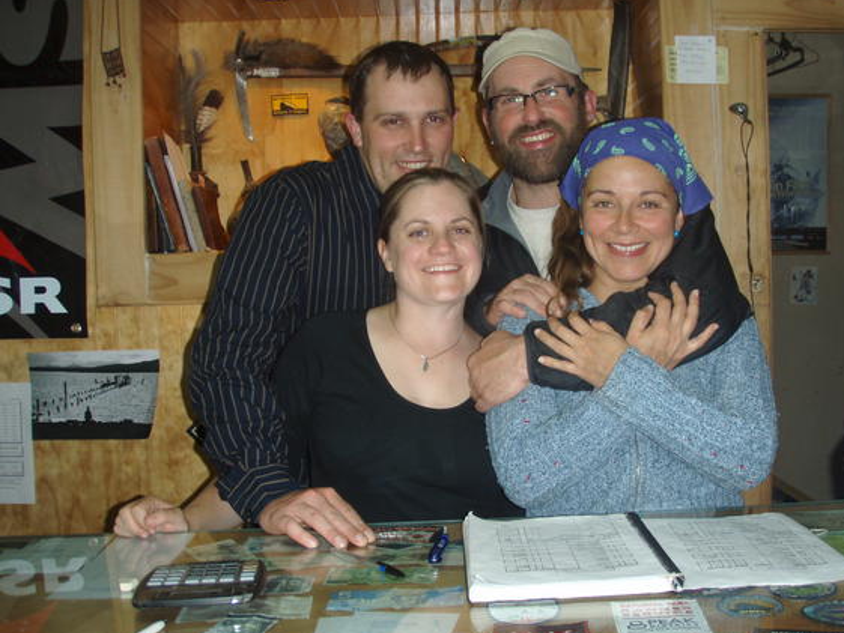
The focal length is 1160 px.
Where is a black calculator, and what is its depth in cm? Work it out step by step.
Position in the image: (200, 584)
Edges: (134, 591), (265, 576)
Span in the image = √((265 − 134)² + (591 − 576)²) = 132 px
True span ≈ 14.5 cm
Distance = focal length × true span ÷ span in the image = 1160 × 14.5 ÷ 132 = 127.4 cm
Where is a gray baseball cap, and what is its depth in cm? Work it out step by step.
Position in the image: (528, 48)
Edges: (482, 57), (570, 47)
Span in the image = √((570 − 482)² + (57 − 47)²) = 89 px
True span ≈ 15.1 cm
Distance = focal length × true span ÷ span in the image = 1160 × 15.1 ÷ 89 = 196.8 cm
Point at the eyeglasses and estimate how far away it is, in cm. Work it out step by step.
Position in the image: (524, 96)
Edges: (488, 106), (575, 89)
Span in the image = √((575 − 488)² + (106 − 89)²) = 89 px
True span ≈ 15.1 cm
Distance = focal length × true span ÷ span in the image = 1160 × 15.1 ÷ 89 = 196.8 cm
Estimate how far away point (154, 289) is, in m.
2.263
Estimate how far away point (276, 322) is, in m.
1.793
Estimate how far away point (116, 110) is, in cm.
224.3
